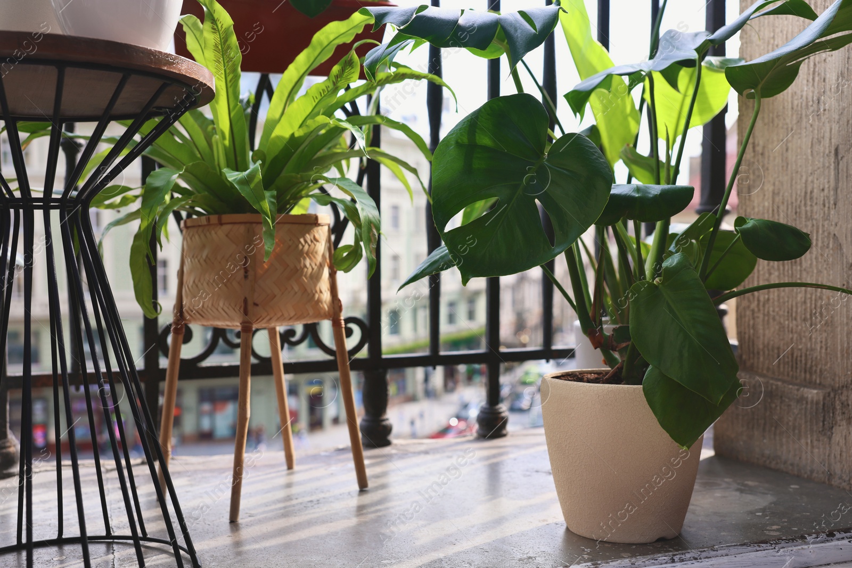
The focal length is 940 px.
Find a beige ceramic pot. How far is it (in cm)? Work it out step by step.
Location: (614, 461)
Edges: (551, 375), (669, 536)
Apparent span = √((669 - 551)² + (536 - 375)²) = 200 px
Actual span ≈ 26.0 cm
Distance from the camera = focal length × actual span / apparent span = 940 × 26.0 / 200 = 122.2 cm
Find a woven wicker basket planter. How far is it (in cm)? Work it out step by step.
Location: (254, 306)
Edges: (238, 519), (251, 214)
Apparent span = √((251 - 238)² + (519 - 214)²) = 305 px
Actual span ≈ 43.3 cm
Distance from the camera = focal length × actual span / apparent span = 940 × 43.3 / 305 = 133.4 cm
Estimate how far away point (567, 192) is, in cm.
106.5
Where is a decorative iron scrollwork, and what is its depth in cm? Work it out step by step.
Location: (283, 333)
Edges: (158, 345), (368, 335)
Apparent span = √((368 - 158)² + (345 - 335)²) = 210 px
Actual span ≈ 37.7 cm
Distance from the camera = focal length × actual span / apparent span = 940 × 37.7 / 210 = 168.8 cm
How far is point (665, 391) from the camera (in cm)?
111.8
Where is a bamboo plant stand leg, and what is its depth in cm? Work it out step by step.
Location: (171, 378)
Edges: (163, 492), (181, 250)
Apparent span = √((181 - 163)² + (492 - 250)²) = 243 px
Actual span ≈ 35.7 cm
Distance from the camera = focal length × actual span / apparent span = 940 × 35.7 / 243 = 138.1 cm
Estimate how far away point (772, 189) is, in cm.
159.0
